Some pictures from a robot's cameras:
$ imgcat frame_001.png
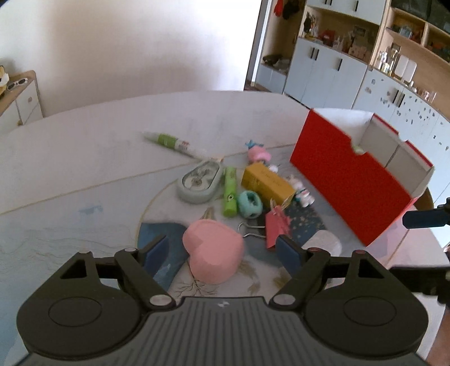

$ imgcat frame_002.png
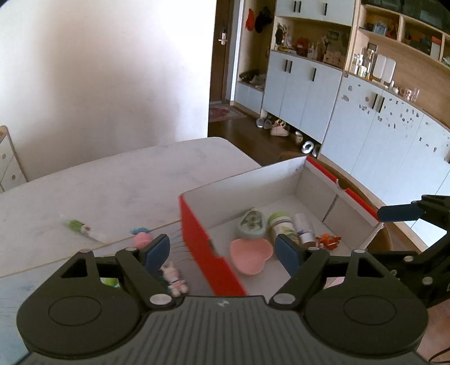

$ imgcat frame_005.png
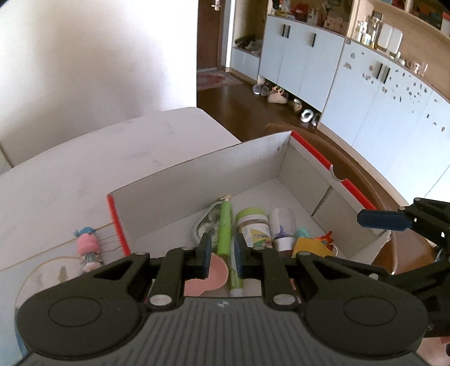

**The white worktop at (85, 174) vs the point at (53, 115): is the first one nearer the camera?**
Yes.

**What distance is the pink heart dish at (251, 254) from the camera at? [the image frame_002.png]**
Around 316 mm.

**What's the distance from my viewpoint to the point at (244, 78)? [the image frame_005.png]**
Around 2451 mm.

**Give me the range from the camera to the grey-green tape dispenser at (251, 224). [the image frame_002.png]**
Around 350 mm.

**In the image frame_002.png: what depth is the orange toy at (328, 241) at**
Around 346 mm.

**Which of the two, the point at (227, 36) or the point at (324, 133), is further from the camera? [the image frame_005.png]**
The point at (227, 36).

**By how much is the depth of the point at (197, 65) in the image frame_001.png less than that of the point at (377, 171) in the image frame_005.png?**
364 mm.

